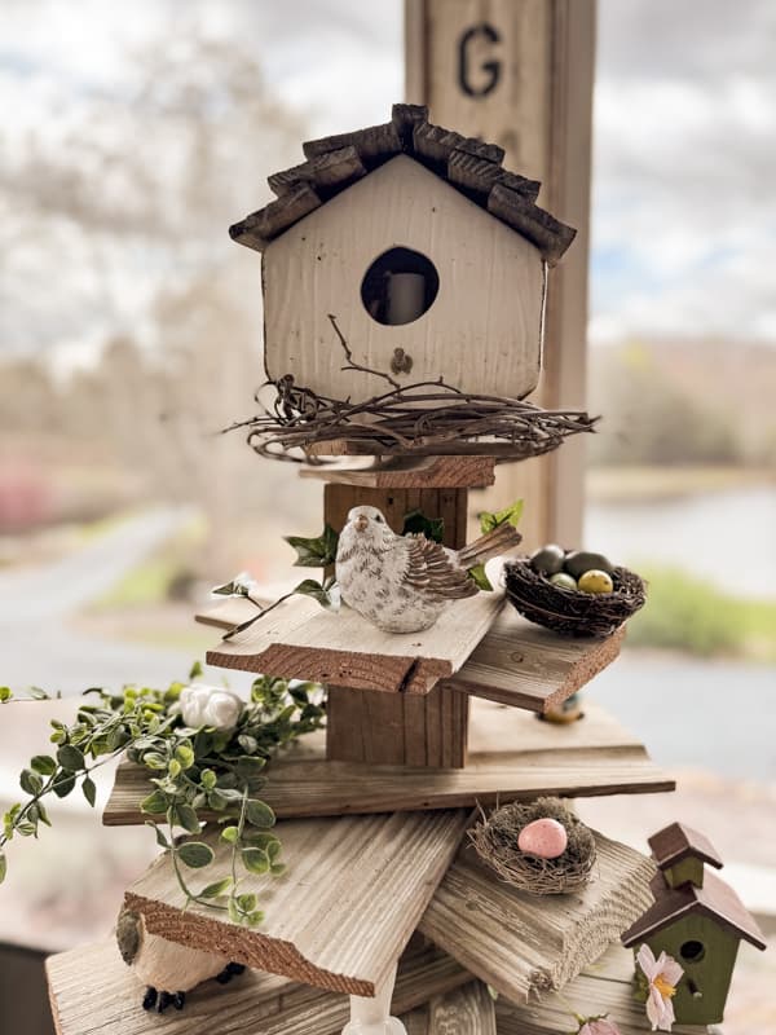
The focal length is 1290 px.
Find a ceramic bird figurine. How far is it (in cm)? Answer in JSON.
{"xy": [408, 571], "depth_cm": 77.5}
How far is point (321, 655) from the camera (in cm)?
76.0
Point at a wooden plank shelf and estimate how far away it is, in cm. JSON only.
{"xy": [486, 774], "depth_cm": 89.8}
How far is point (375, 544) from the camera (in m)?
0.778
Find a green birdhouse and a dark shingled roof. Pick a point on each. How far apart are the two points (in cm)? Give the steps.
Green birdhouse: pixel (695, 924), depth ~ 84.3 cm
Dark shingled roof: pixel (423, 149), depth ~ 80.2 cm
Offset across the image ~ 52.8 cm
Depth offset = 84.3 - 80.2 = 4.1 cm
Distance = sqrt(offset across the image**2 + depth offset**2) = sqrt(52.8**2 + 4.1**2) = 53.0 cm
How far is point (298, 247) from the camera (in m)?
0.838
